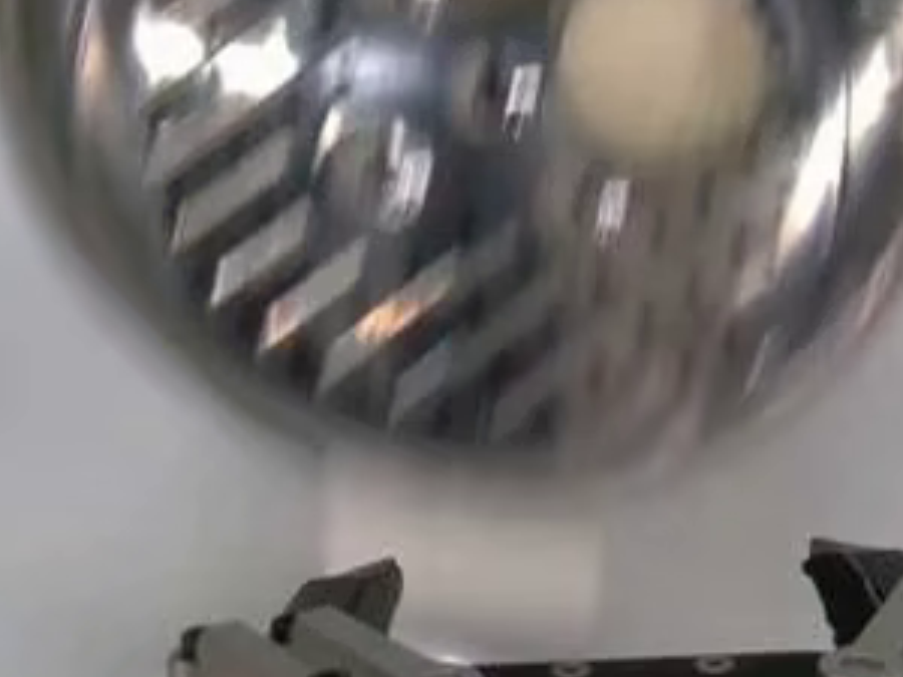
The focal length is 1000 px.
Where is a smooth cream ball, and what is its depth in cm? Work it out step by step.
Pixel: (663, 52)
Opposite edges: (558, 58), (766, 58)
Size in pixels = 766 - 558 = 208 px
Actual size: about 7.1 cm
Depth = focal length * actual size / size in pixels = 1000 * 7.1 / 208 = 34.1 cm
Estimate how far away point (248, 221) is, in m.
0.346
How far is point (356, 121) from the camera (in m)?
0.359
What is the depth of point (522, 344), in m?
0.357
